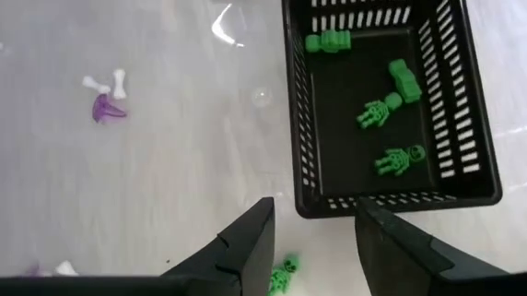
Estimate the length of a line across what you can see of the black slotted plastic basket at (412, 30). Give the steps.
True size ≈ 11.1 cm
Edges: (290, 109), (483, 96)
Apparent size = √((483 − 290)² + (109 − 96)²) = 193 px
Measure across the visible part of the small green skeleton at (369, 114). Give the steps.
True size ≈ 2.2 cm
Edges: (358, 116), (389, 112)
Apparent size = √((389 − 358)² + (116 − 112)²) = 31 px
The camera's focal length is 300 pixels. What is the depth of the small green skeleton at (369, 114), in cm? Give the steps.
Distance from the camera = focal length × true size / apparent size = 300 × 2.2 / 31 = 21.3 cm
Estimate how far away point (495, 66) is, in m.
0.227
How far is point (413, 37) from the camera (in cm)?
22.9
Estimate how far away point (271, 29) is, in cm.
24.4
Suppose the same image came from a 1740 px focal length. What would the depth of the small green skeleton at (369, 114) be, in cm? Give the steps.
Distance from the camera = focal length × true size / apparent size = 1740 × 2.2 / 31 = 123.5 cm
